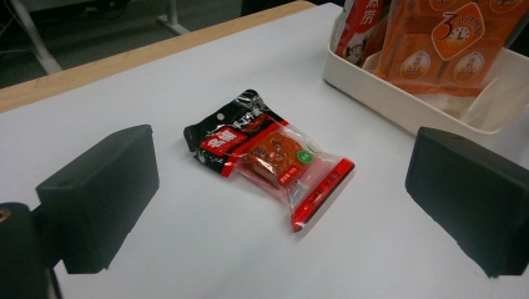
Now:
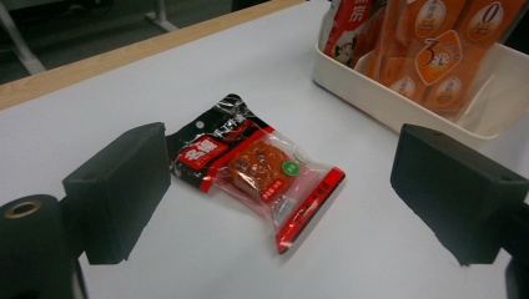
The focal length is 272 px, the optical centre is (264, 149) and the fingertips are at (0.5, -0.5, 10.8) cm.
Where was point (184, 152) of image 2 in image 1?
[207, 140]
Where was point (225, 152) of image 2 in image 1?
[244, 141]
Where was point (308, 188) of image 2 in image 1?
[320, 176]
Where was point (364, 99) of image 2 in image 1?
[373, 97]
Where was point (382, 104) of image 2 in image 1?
[390, 102]
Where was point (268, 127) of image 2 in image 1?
[283, 121]
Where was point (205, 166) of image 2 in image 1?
[226, 153]
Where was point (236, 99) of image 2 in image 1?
[253, 94]
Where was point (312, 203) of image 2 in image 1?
[324, 189]
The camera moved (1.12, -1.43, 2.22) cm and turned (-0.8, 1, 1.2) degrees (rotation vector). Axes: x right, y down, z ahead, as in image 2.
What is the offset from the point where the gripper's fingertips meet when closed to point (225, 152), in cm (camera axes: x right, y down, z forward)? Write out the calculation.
Match in image 1: (244, 141)
Lens distortion: small
With the camera's turn undone = (244, 141) rotated by (0.8, -1, -1.2) degrees = (239, 138)
Disparity in x = 239 − 225 = 14 px
Pixels from centre = 239 − 264 = -25 px
Depth = (focal length × move right − pixels from centre × move ahead) / disparity = (272 × 1.12 − (-25) × 2.22) / 14 = (304.64 − (-55.5)) / 14 = 360.14 / 14 = 25.7 cm
Right of the camera = (x − centre x) × depth / focal length = (225 − 264) × 25.7 / 272 = -3.7 cm
Down from the camera = (y − centre y) × depth / focal length = (152 − 149) × 25.7 / 272 = 0.3 cm
From the fingertips = (right, down, depth) − fingertips = (-3.7, 0.3, 25.7) − (0.5, -0.5, 10.8) = (-4.2, 0.8, 14.9) cm
Between the fingers? no
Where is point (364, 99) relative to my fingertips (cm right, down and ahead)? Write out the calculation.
Match in image 1: (373, 97)
Lens distortion: small
With the camera's turn undone = (373, 97) rotated by (0.8, -1, -1.2) degrees = (367, 91)
Disparity in y = 91 − 99 = -8 px, too small to triangulate
Depth by eye ≈ 33.1 cm
Right of the camera ≈ 12.3 cm
Down from the camera ≈ -6.2 cm
From the fingertips = (right, down, depth) − fingertips = (12.3, -6.2, 33.1) − (0.5, -0.5, 10.8) = (11.8, -5.7, 22.3) cm
Between the fingers? no
